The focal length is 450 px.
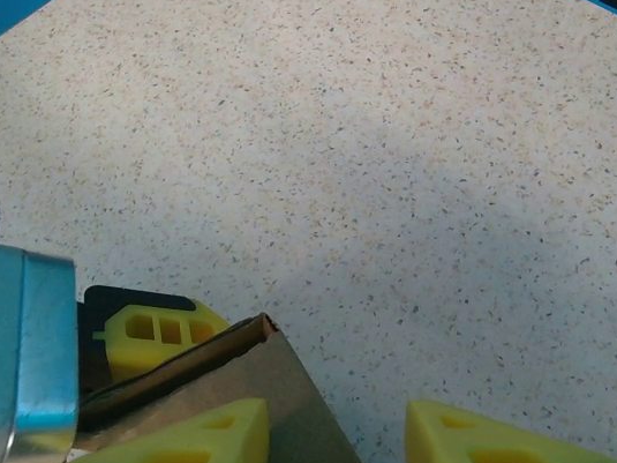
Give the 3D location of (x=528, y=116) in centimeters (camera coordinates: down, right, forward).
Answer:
(-7.8, 14.9, 30.1)

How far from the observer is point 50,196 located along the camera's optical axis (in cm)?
33.8

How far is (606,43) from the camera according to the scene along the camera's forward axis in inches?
12.47

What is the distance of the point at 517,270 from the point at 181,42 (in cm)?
31.5

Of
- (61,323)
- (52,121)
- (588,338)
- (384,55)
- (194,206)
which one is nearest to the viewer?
(61,323)

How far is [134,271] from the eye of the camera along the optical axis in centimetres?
30.0

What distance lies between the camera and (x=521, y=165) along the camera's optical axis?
0.941 ft

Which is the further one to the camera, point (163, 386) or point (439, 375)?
point (439, 375)

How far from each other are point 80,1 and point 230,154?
0.24 m

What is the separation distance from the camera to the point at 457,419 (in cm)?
7.7

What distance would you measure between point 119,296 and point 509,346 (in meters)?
0.20

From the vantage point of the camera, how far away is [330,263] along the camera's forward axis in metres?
0.28

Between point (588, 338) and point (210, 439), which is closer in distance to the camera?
point (210, 439)

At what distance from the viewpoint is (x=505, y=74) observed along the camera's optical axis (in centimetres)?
31.9

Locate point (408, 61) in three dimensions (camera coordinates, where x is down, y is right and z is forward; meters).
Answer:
(-0.126, 0.075, 0.337)

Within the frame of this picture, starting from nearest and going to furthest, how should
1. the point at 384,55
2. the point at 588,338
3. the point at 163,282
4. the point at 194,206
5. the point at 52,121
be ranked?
the point at 588,338 → the point at 163,282 → the point at 194,206 → the point at 384,55 → the point at 52,121

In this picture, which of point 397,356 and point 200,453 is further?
point 397,356

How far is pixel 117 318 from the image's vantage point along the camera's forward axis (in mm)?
155

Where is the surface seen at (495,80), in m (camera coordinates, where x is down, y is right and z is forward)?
(-0.107, 0.133, 0.318)

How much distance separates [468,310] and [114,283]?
0.22 m

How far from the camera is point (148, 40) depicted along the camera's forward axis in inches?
15.39

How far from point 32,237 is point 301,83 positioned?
22.2 centimetres

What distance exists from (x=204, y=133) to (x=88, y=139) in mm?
94
